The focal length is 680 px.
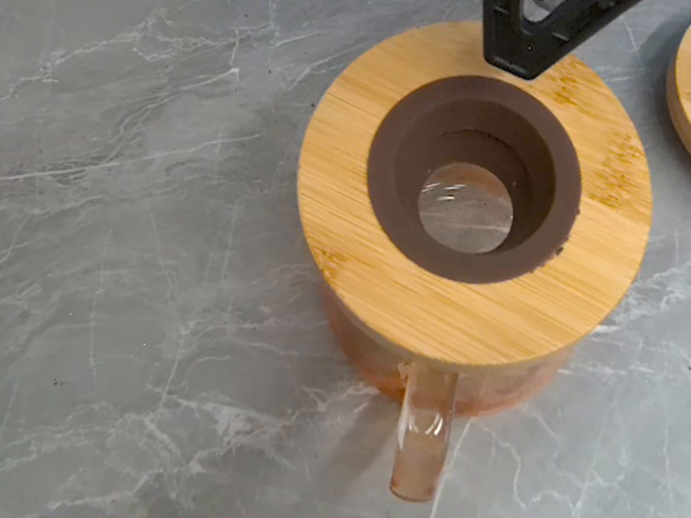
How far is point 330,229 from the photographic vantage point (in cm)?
18.6

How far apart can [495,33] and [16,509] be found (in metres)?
0.23

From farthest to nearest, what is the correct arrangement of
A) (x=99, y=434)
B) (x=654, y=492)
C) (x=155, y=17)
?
(x=155, y=17)
(x=99, y=434)
(x=654, y=492)

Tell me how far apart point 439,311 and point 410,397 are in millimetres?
33

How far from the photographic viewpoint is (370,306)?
7.05 inches

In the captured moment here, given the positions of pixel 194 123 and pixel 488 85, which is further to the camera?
pixel 194 123

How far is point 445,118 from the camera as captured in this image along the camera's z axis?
0.20m

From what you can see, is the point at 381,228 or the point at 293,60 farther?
the point at 293,60

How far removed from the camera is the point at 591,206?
0.601 feet

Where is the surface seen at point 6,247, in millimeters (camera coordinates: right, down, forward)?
(-143, -7, 305)

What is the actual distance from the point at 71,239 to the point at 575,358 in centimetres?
21.5

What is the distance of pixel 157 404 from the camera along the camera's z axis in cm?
27.9

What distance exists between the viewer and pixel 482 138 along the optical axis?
20.5cm

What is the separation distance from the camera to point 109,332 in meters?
0.29

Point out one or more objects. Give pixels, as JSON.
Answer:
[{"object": "wooden ring", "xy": [471, 197]}]

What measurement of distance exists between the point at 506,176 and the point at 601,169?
32mm

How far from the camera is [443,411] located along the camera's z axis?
0.20m

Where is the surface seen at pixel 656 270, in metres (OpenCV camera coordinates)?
(0.130, 0.004, 0.277)
